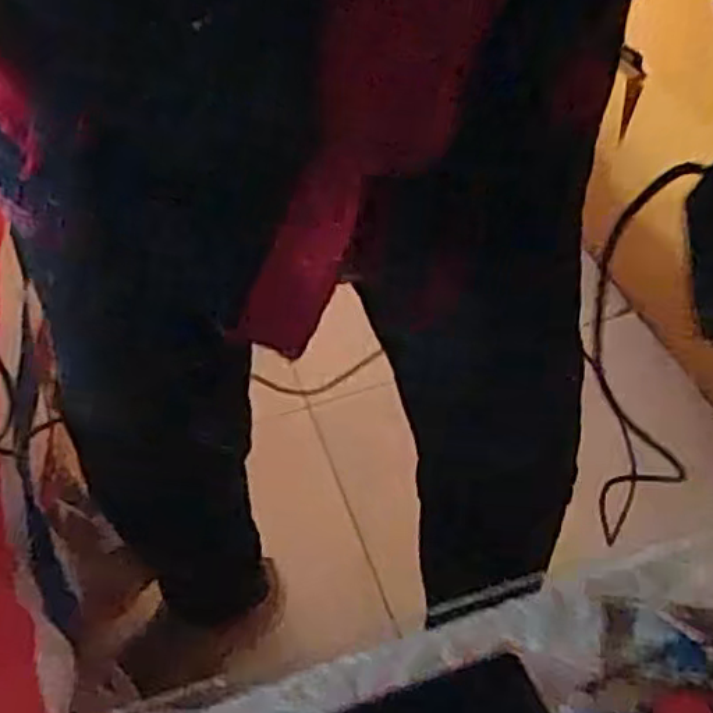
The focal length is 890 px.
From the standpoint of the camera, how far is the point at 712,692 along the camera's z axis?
1.373 feet

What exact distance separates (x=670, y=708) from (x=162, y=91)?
0.37 metres

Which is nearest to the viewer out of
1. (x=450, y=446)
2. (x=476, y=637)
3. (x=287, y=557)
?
(x=476, y=637)

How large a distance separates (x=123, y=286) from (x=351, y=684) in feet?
0.77

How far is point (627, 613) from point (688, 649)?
3.4 centimetres

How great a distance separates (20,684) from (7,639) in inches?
1.38

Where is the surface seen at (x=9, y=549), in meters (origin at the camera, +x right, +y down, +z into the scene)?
(-0.220, 0.123, 0.573)

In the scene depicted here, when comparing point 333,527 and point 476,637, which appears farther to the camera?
point 333,527

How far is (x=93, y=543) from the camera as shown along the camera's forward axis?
0.81m

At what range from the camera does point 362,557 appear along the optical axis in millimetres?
969

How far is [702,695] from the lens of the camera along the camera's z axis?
1.369 feet

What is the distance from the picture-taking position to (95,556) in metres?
0.82

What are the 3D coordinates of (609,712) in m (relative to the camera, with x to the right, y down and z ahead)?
(0.120, 0.169, 0.415)

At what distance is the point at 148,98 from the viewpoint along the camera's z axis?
413mm

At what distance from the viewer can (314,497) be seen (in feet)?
3.25

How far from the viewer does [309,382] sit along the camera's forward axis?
944mm

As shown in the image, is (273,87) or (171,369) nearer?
(273,87)

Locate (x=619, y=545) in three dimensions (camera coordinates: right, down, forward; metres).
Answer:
(0.145, 0.104, 0.482)

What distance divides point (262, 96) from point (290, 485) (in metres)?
0.63

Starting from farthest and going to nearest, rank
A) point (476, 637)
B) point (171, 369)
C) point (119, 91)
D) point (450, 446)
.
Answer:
point (450, 446) → point (171, 369) → point (476, 637) → point (119, 91)

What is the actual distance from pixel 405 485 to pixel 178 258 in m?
0.59

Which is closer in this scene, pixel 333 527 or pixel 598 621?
pixel 598 621

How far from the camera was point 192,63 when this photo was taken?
1.345 ft
